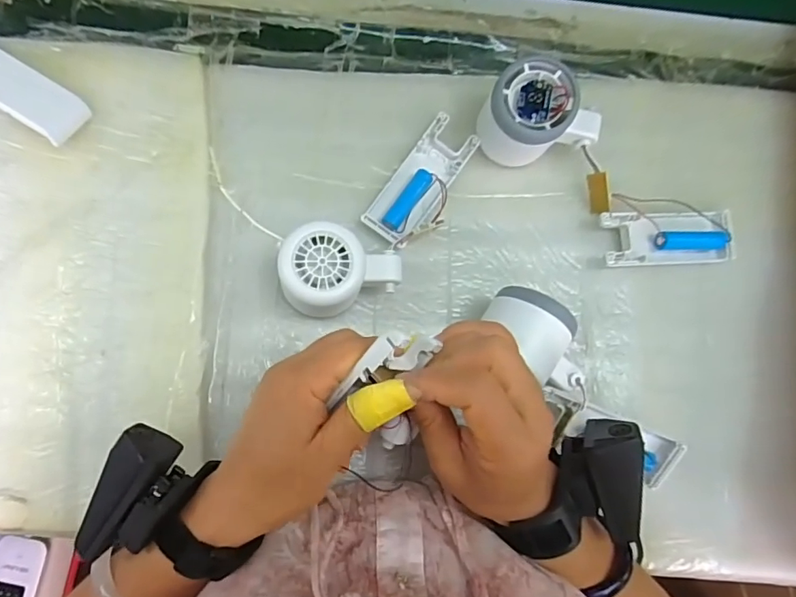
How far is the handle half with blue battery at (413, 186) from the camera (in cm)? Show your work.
Opposite edges: (474, 135), (392, 245)
Real span ≈ 10.4 cm
Span in the image = √((474 - 392)² + (245 - 135)²) = 137 px
Focal length ≈ 490 px
Depth = focal length · real span / span in the image = 490 · 10.4 / 137 = 37.2 cm
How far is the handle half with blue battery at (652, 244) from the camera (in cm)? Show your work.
Opposite edges: (601, 226), (730, 220)
Real span ≈ 9.8 cm
Span in the image = √((730 - 601)² + (226 - 220)²) = 129 px
Depth = focal length · real span / span in the image = 490 · 9.8 / 129 = 37.2 cm
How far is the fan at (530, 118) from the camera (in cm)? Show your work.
Opposite edges: (478, 115), (601, 116)
Real span ≈ 9.0 cm
Span in the image = √((601 - 478)² + (116 - 115)²) = 123 px
Depth = focal length · real span / span in the image = 490 · 9.0 / 123 = 35.9 cm
